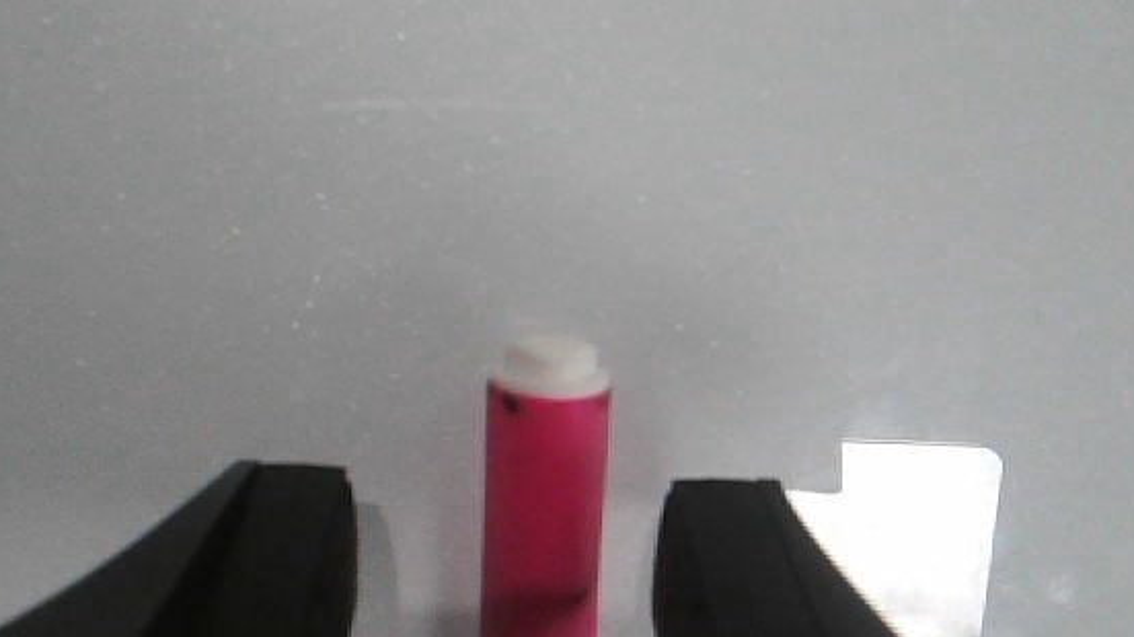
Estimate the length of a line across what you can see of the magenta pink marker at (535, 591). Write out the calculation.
Real span ≈ 1.4 cm
Opposite edges: (483, 590), (596, 594)
Span in pixels = √((596 − 483)² + (594 − 590)²) = 113 px
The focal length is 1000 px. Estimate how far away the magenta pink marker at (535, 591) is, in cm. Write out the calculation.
Depth = focal length × real span / span in pixels = 1000 × 1.4 / 113 = 12.4 cm
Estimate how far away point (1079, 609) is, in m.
0.144
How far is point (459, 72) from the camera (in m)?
0.130
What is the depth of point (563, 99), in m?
0.131
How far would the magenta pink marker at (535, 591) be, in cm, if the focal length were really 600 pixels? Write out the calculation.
Depth = focal length × real span / span in pixels = 600 × 1.4 / 113 = 7.4 cm
